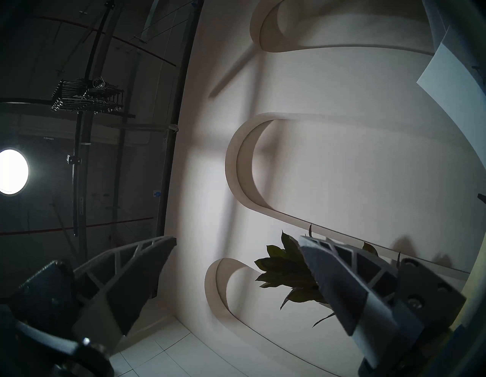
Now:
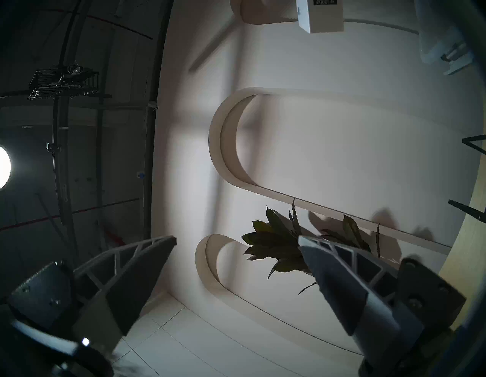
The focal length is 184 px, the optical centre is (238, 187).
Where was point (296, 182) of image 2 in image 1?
[313, 207]
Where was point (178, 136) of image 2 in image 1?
[196, 158]
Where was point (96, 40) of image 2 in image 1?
[122, 62]
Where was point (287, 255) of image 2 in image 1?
[302, 284]
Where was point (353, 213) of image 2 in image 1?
[373, 241]
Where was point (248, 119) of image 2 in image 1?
[265, 143]
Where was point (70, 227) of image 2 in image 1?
[83, 240]
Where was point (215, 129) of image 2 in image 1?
[231, 152]
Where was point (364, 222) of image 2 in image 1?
[385, 251]
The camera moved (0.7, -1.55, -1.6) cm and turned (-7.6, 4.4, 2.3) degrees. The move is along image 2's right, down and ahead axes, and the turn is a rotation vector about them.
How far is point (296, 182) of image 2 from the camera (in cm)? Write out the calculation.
In image 1: (313, 207)
Lens distortion: small
Corrected for the turn = (313, 207) rotated by (7.6, -4.4, -2.3) degrees = (297, 180)
Parallax in y = 180 − 182 = -2 px, too small to triangulate
Depth by eye ≈ 149.2 cm
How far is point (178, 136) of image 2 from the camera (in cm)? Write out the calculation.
In image 1: (196, 158)
Lens distortion: small
Corrected for the turn = (196, 158) rotated by (7.6, -4.4, -2.3) degrees = (178, 133)
Parallax in y = 133 − 136 = -3 px, too small to triangulate
Depth by eye ≈ 184.3 cm
